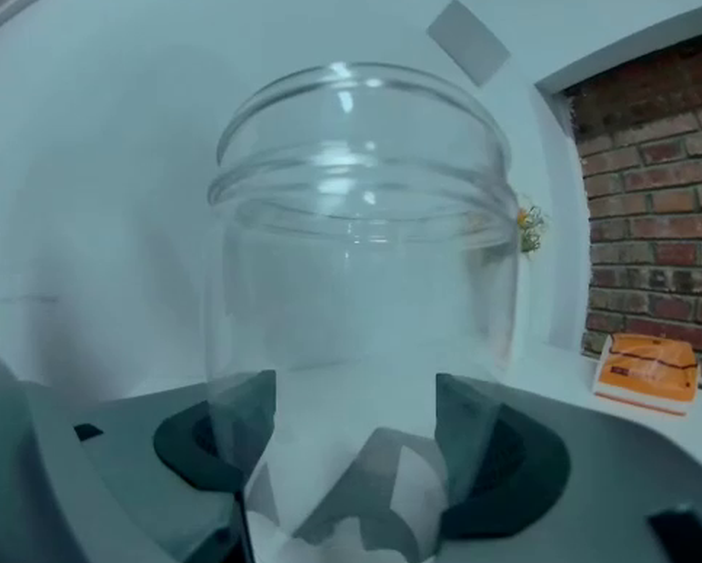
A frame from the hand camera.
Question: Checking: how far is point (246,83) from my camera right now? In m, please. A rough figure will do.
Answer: 0.32 m from the camera.

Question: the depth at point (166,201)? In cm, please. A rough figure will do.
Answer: 31 cm.

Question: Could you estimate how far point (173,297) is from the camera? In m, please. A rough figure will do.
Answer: It's about 0.33 m away.

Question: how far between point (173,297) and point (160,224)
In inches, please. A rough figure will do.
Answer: I'd say 5 in.

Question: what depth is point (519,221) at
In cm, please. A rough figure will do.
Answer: Maybe 33 cm.

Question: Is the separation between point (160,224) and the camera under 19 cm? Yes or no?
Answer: No

